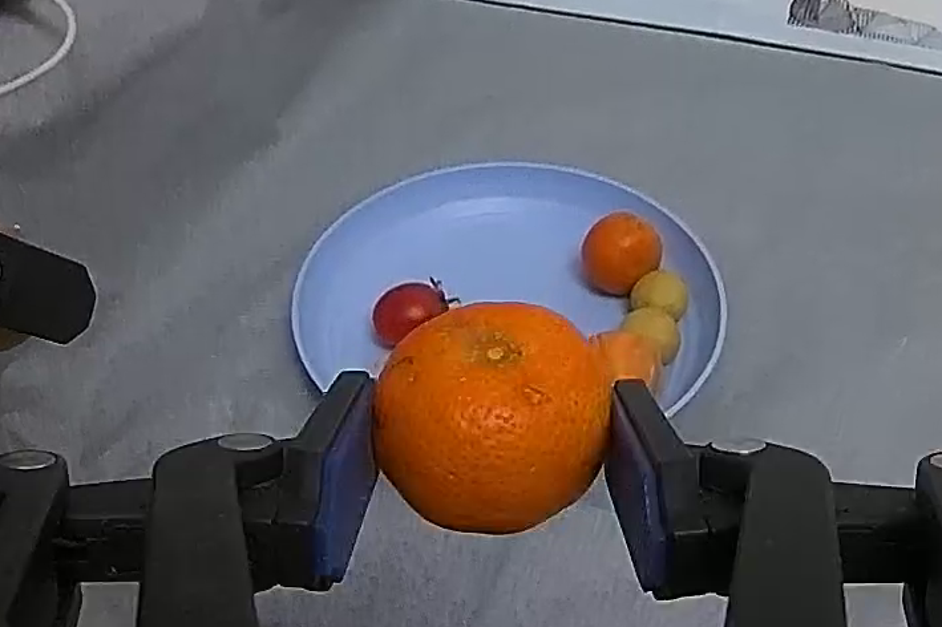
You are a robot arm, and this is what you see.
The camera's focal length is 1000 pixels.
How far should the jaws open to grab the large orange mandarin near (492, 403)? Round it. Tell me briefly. Around 0.03 meters, I'd say.
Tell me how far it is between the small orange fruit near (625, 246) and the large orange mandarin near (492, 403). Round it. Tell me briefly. Just about 0.35 meters.
